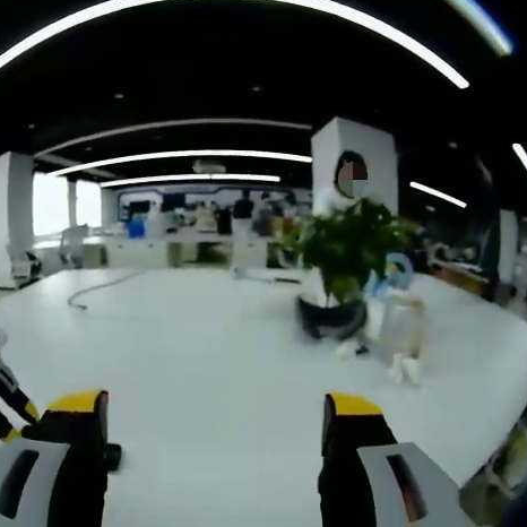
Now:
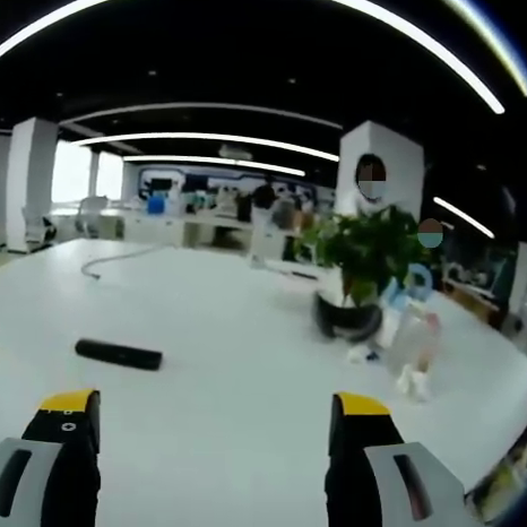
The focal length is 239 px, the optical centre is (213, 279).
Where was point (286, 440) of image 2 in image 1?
[282, 441]
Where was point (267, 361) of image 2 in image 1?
[257, 368]
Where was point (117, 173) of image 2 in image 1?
[95, 200]
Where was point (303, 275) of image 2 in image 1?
[286, 280]
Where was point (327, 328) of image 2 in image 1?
[313, 329]
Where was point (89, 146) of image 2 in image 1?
[66, 176]
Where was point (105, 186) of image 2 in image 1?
[85, 214]
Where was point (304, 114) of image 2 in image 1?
[273, 120]
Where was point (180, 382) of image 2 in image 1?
[174, 398]
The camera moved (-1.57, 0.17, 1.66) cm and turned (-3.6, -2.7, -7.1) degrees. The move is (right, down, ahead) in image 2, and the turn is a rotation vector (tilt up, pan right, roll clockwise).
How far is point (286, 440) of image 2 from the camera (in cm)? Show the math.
Match in image 1: (282, 441)
Lens distortion: too large to triangulate
Depth ≈ 23.1 cm
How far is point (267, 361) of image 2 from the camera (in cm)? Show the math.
Match in image 1: (257, 368)
Lens distortion: too large to triangulate
Depth ≈ 38.9 cm
